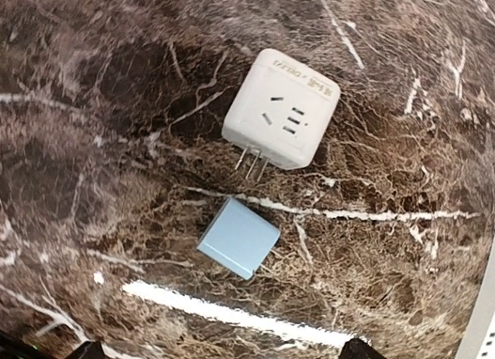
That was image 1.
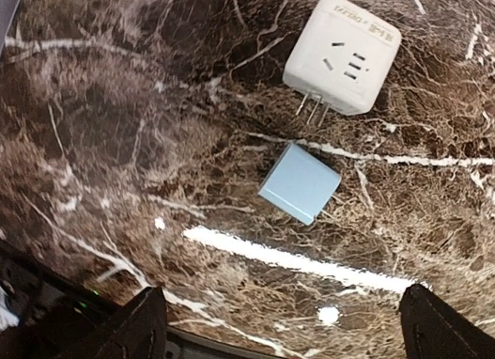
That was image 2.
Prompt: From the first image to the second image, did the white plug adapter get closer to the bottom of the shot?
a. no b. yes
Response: a.

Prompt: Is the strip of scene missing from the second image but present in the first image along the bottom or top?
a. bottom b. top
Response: b.

